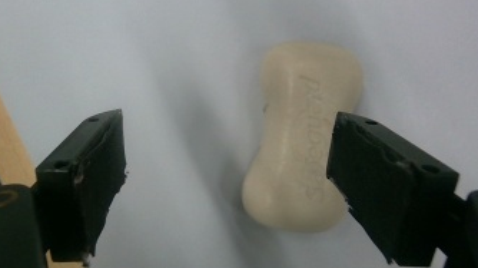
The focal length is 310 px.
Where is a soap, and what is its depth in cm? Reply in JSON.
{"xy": [294, 199], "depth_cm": 14.4}
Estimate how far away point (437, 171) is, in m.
0.066
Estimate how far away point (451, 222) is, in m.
0.066
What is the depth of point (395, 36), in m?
0.174
